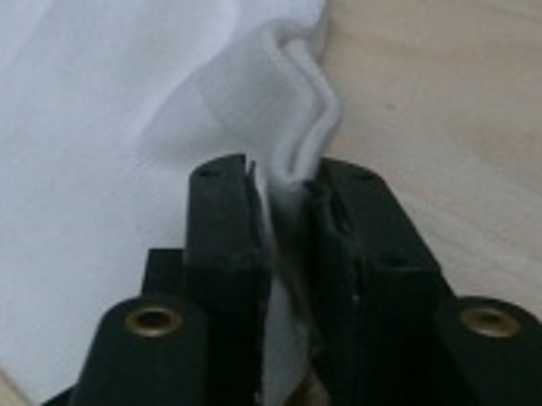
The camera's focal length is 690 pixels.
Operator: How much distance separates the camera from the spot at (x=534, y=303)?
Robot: Around 11.1 centimeters.
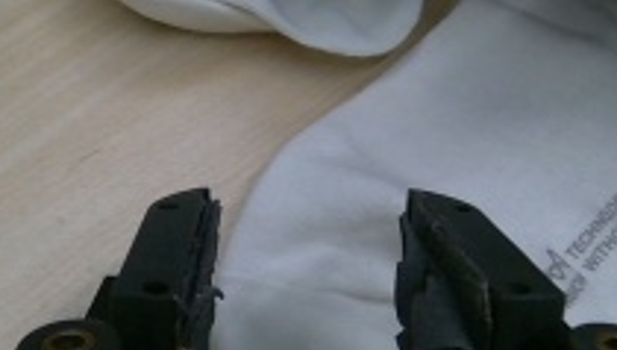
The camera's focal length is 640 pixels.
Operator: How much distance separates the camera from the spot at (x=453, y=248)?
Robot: Around 8.3 centimeters.
